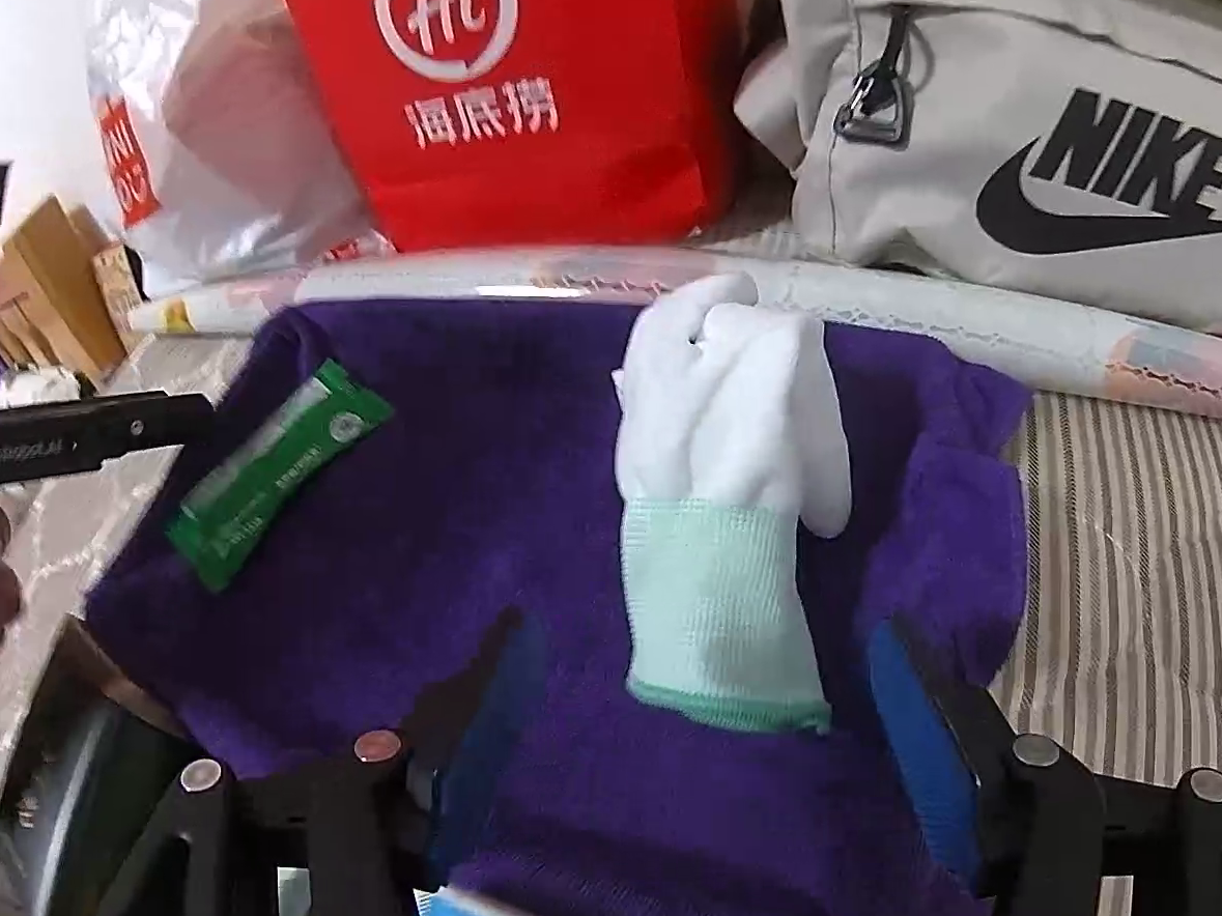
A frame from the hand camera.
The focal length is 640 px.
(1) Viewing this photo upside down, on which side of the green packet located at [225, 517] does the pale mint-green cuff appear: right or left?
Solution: left
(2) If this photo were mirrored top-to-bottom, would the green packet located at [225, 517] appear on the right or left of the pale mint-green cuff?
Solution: left
